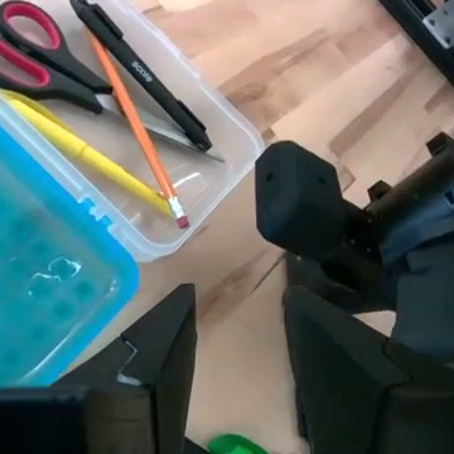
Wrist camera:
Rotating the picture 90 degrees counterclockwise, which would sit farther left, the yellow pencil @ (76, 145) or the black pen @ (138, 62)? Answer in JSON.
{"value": "the black pen"}
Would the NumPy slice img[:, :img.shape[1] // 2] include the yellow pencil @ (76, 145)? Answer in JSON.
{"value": "yes"}
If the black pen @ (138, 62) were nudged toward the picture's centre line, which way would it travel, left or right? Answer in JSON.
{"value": "right"}
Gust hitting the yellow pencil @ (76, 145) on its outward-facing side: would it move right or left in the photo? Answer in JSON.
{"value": "right"}
